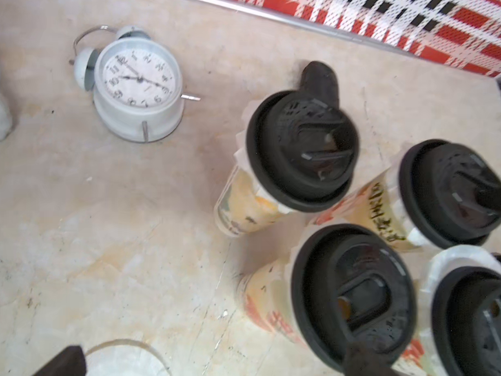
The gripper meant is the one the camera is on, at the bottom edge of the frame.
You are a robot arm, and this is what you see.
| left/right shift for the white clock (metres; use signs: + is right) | -0.09 |
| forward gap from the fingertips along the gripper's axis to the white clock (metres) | 0.30 |
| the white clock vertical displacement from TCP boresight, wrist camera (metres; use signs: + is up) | 0.06 |
